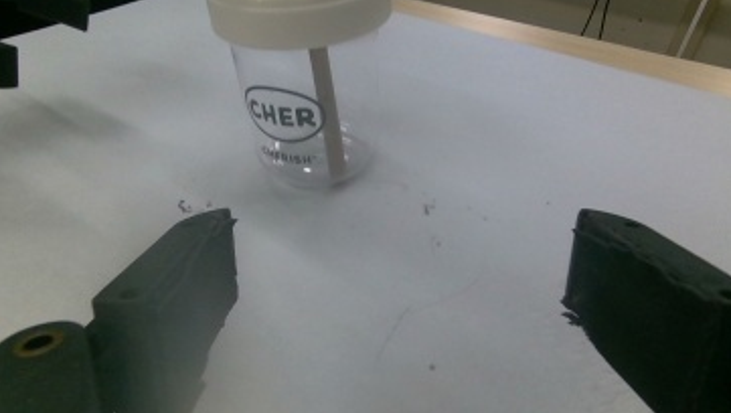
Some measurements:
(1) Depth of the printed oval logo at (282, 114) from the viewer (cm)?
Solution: 20.5 cm
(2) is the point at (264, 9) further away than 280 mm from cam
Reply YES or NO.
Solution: NO
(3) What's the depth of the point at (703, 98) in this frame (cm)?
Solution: 30.2 cm
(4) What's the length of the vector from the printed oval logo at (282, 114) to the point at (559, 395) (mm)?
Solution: 162 mm
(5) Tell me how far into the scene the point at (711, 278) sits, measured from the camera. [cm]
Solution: 6.9 cm
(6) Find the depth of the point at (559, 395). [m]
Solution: 0.156 m
